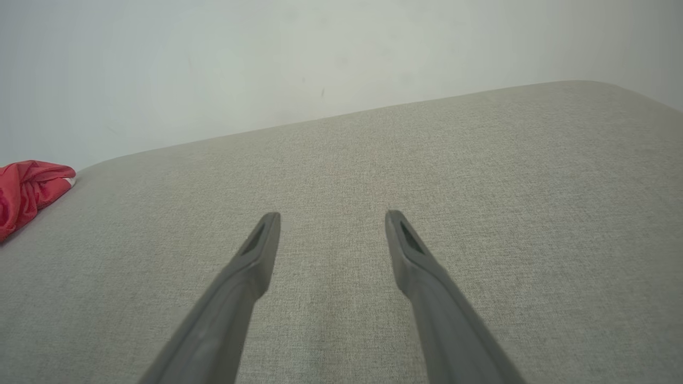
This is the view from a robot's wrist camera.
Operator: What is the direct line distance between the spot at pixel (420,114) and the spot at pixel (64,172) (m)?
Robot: 0.616
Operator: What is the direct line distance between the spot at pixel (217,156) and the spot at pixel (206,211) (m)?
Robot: 0.139
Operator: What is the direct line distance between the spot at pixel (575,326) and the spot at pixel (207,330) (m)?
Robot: 0.182
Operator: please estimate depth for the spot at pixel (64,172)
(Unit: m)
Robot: 0.440
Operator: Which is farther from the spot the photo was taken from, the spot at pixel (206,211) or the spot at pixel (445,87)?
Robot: spot at pixel (445,87)
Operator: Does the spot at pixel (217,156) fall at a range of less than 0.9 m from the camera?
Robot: yes
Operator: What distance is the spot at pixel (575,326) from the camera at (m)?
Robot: 0.138
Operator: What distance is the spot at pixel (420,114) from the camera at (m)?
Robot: 0.364
